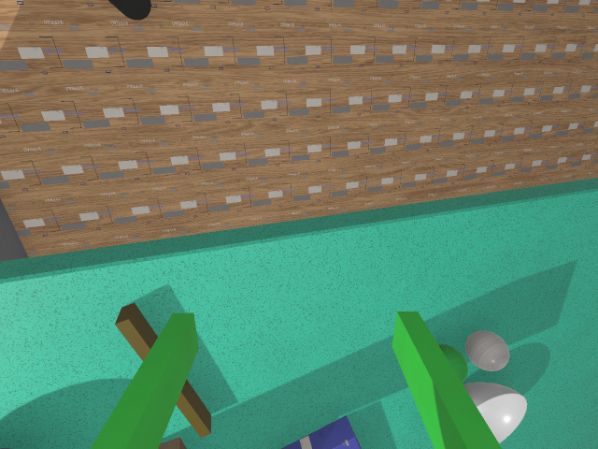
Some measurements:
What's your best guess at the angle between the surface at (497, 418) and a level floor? Approximately 55 degrees
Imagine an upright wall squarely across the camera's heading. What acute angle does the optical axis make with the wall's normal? Approximately 62 degrees
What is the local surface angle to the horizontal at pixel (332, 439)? Approximately 90 degrees
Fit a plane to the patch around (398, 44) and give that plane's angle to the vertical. Approximately 90 degrees
